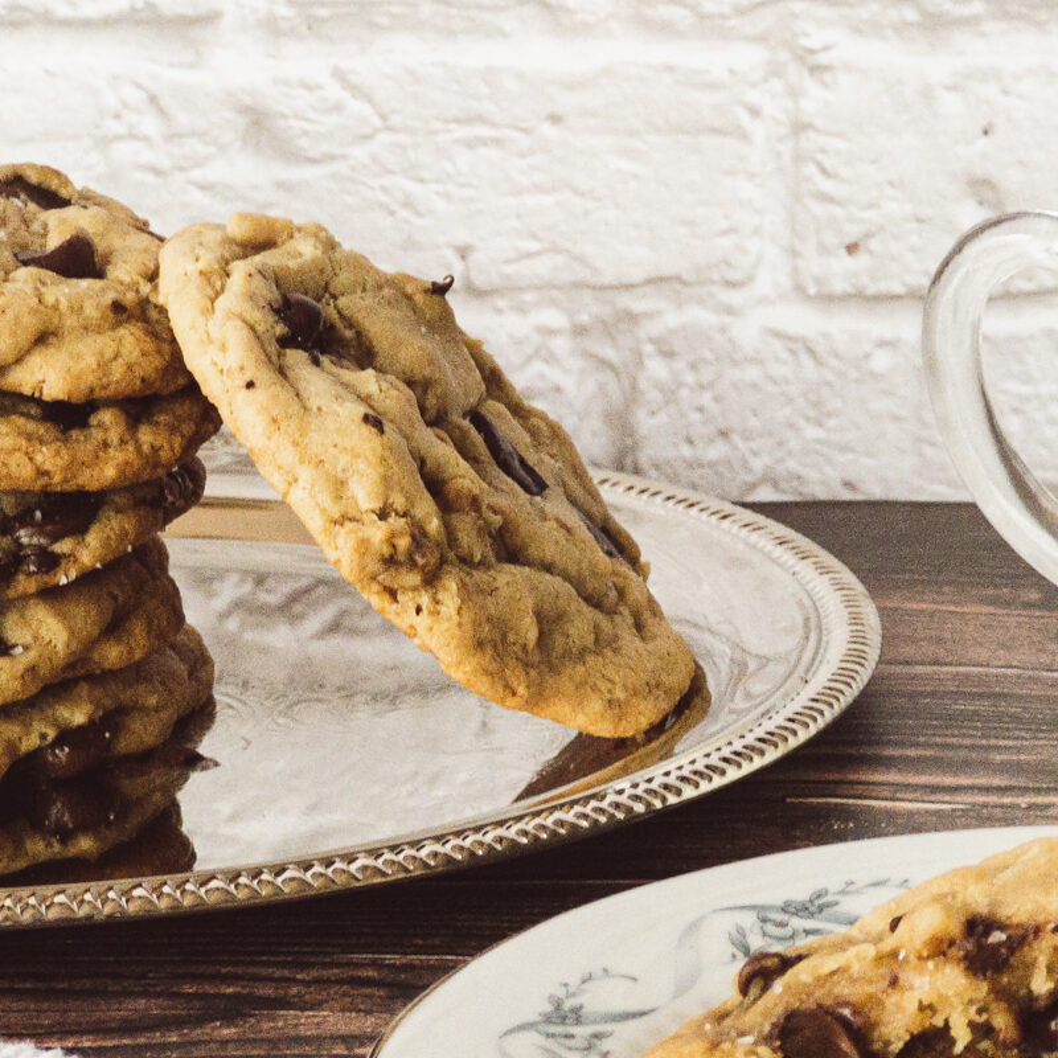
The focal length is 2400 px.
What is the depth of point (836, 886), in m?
0.245
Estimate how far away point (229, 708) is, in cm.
32.9
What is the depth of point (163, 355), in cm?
28.8
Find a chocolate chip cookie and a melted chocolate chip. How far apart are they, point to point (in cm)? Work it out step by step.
Chocolate chip cookie: pixel (425, 474), depth ≈ 29.3 cm
Melted chocolate chip: pixel (70, 751), depth ≈ 29.6 cm
Gap across the image ≈ 5.6 cm
Depth gap = 29.6 - 29.3 = 0.3 cm
Total distance = sqrt(gap across the image^2 + depth gap^2) = sqrt(5.6^2 + 0.3^2) = 5.6 cm
